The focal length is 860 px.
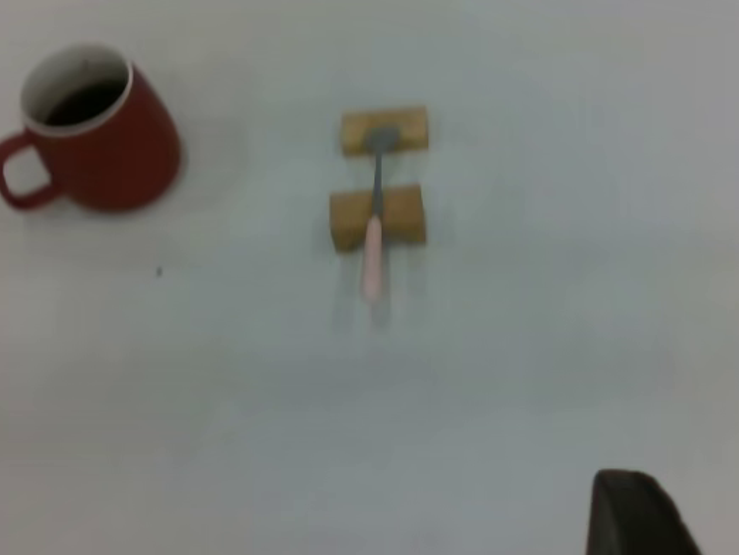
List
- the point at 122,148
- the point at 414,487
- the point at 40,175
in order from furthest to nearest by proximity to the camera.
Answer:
the point at 40,175 > the point at 122,148 > the point at 414,487

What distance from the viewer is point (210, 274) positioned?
58.1 centimetres

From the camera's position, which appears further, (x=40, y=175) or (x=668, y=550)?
(x=40, y=175)

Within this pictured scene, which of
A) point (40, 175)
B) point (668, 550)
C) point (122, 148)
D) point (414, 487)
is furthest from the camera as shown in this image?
point (40, 175)

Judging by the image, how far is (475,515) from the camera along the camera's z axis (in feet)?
1.572

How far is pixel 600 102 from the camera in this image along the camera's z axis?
2.041ft

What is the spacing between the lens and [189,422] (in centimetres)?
52.7

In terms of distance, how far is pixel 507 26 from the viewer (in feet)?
2.202

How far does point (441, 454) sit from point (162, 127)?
0.970ft

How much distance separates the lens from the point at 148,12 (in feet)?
2.368

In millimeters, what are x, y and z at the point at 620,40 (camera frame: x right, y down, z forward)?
(187, -176, 651)

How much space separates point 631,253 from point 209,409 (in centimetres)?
28.5

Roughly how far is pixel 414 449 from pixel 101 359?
0.212 meters

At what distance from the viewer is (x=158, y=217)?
0.611 meters

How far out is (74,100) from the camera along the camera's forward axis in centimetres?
60.3

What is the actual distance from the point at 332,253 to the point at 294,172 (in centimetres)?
7.7

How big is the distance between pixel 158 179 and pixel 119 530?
0.243m

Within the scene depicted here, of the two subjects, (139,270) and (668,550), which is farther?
(139,270)

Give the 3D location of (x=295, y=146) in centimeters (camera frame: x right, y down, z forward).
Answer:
(-5.4, -9.5, 63.1)

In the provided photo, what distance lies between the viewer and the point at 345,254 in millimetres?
578

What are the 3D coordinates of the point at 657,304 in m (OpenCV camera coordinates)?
(0.177, 0.017, 0.535)

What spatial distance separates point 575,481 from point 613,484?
38.5 centimetres

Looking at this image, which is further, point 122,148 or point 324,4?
point 324,4
